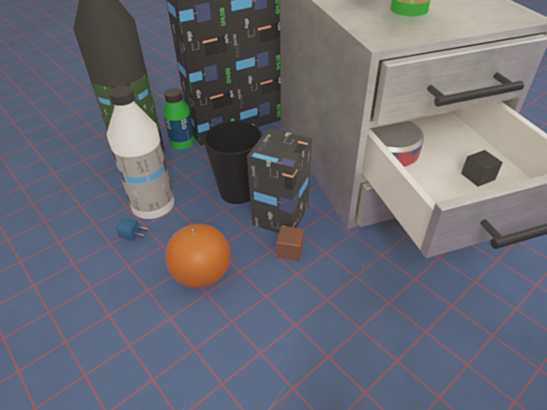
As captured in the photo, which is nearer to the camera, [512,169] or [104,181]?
[512,169]

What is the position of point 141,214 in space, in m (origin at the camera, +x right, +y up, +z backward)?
(-0.203, -0.015, -0.670)

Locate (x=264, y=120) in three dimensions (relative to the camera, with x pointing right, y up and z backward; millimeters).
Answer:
(-18, 166, -849)

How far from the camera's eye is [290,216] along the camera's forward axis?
0.610 meters

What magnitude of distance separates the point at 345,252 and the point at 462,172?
0.189 metres

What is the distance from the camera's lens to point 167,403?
468 millimetres

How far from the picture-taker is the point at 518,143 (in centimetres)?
58.0

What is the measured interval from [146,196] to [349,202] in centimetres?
29.7

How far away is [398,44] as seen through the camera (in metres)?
0.477

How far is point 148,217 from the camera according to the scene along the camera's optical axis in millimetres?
672

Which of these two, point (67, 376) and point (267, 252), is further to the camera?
point (267, 252)

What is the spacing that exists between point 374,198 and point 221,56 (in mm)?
349

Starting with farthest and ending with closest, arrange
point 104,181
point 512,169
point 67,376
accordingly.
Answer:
1. point 104,181
2. point 512,169
3. point 67,376

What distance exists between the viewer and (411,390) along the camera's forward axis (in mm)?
473

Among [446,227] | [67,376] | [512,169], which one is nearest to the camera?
[446,227]

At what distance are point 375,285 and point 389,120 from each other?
215 millimetres

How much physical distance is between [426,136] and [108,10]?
1.609 feet

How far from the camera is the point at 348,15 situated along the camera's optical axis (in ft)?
1.777

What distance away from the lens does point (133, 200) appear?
652 millimetres

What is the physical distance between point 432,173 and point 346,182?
0.114m

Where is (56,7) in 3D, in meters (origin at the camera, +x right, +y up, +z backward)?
(-0.682, 0.623, -1.372)

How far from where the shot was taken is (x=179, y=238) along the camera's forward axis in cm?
54.1
